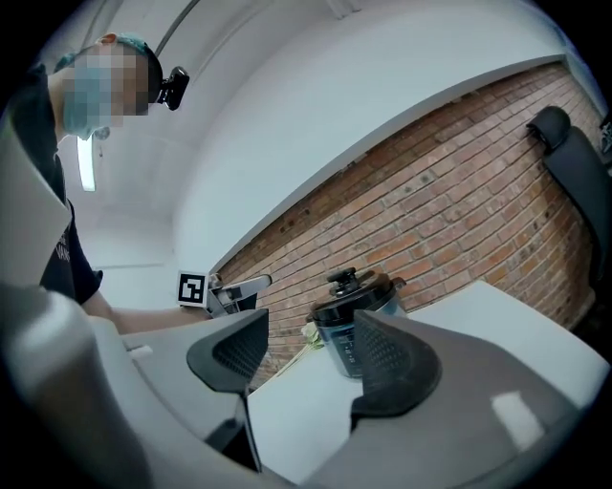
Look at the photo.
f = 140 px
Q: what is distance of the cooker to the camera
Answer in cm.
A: 30.0 centimetres.
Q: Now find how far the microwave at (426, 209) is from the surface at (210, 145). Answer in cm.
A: Microwave not found.
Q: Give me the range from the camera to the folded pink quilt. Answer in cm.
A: No folded pink quilt visible.
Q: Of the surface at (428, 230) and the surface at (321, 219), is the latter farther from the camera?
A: Yes.
